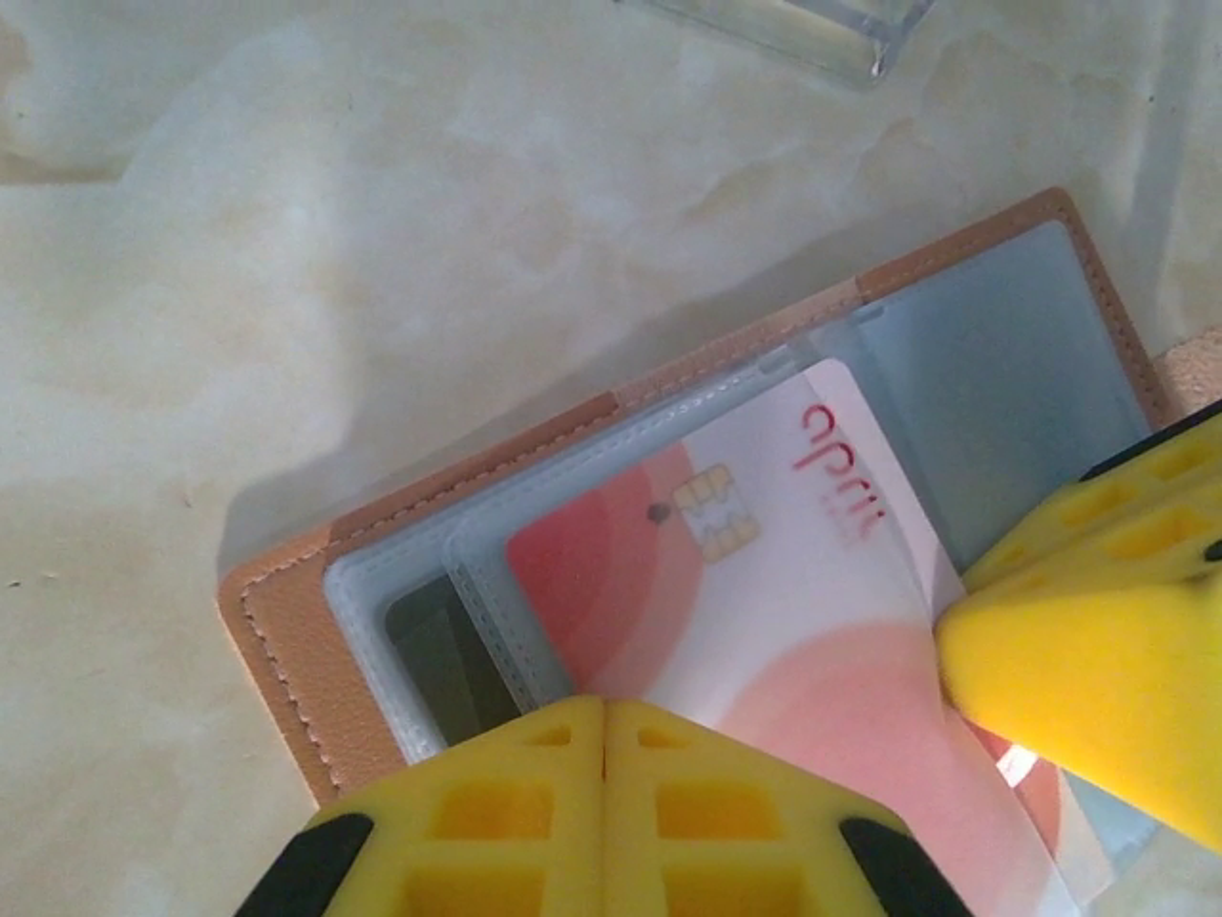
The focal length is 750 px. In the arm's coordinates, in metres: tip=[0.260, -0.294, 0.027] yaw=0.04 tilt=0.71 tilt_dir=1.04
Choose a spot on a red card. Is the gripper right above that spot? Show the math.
Red card: at (764, 631)
Where the gripper would land: (560, 716)
Gap right in the image ≈ 0.022 m
Gap up in the image ≈ 0.012 m
Image right, in the arm's axes = (cos(yaw), sin(yaw)) = (cos(0.04), sin(0.04)) = (0.999, 0.040)
Image up, in the arm's axes = (-sin(yaw), cos(yaw)) = (-0.040, 0.999)
Move = gap right × image right + gap up × image up = 0.022 × (0.999, 0.040) + 0.012 × (-0.040, 0.999) = (0.021, 0.013) m
New position = tip + move = (0.260, -0.294) + (0.021, 0.013) = (0.281, -0.281) m
Distance to move = √(0.021² + 0.013²) = 0.025 m
Lined up (within 0.02 m)? 0.025 ≥ 0.02, so no
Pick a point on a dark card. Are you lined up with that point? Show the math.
Dark card: at (443, 660)
Where the gripper would land: (560, 716)
Gap right in the image ≈ -0.020 m
Gap up in the image ≈ 0.010 m
Image right, in the arm's axes = (cos(yaw), sin(yaw)) = (cos(0.04), sin(0.04)) = (0.999, 0.040)
Image up, in the arm's axes = (-sin(yaw), cos(yaw)) = (-0.040, 0.999)
Move = gap right × image right + gap up × image up = -0.020 × (0.999, 0.040) + 0.010 × (-0.040, 0.999) = (-0.020, 0.009) m
New position = tip + move = (0.260, -0.294) + (-0.020, 0.009) = (0.240, -0.285) m
Distance to move = √((-0.020)² + 0.009²) = 0.022 m
Lined up (within 0.02 m)? 0.022 ≥ 0.02, so no
